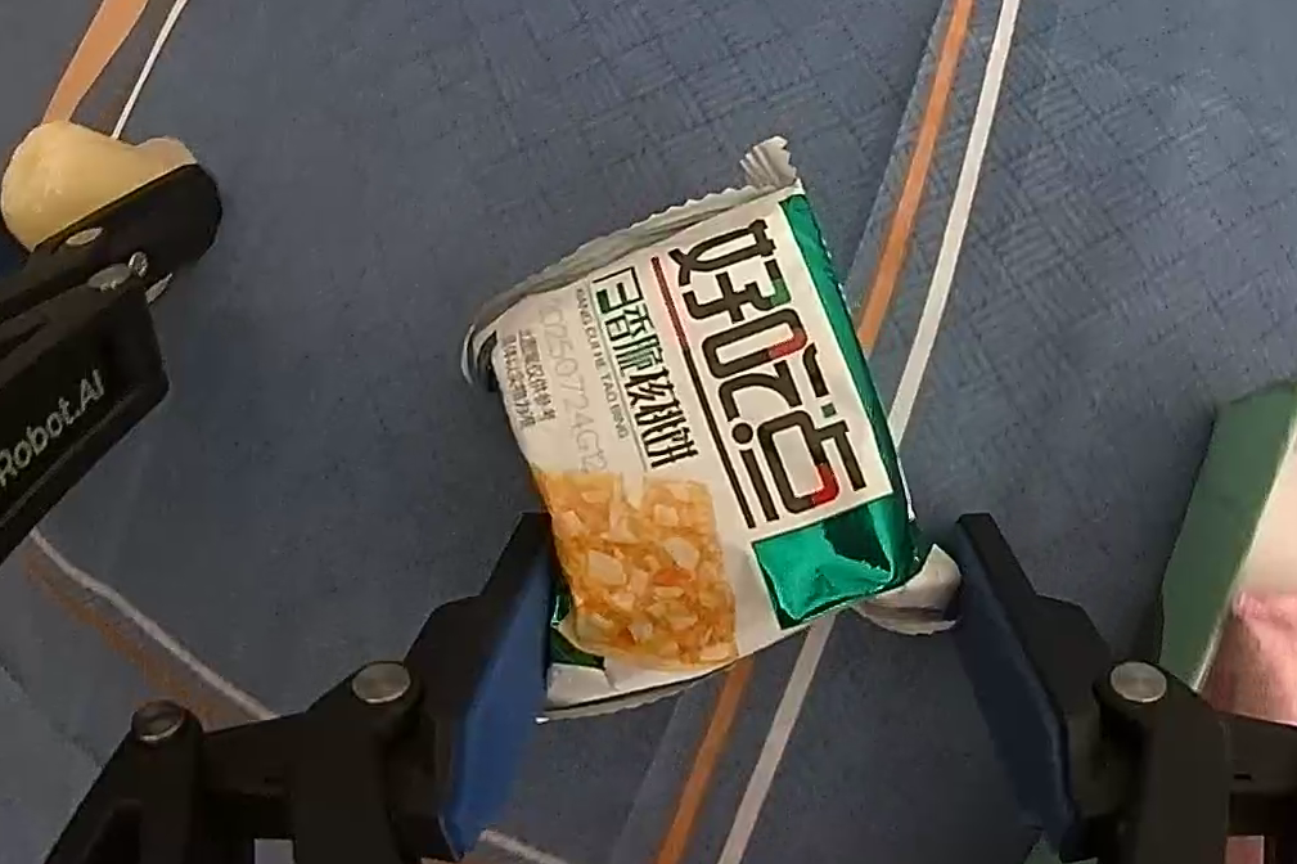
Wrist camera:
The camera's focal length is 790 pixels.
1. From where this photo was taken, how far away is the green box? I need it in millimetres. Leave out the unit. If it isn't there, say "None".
113
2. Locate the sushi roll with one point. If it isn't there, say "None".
None
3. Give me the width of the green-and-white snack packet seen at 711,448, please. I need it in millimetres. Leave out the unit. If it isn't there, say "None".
48
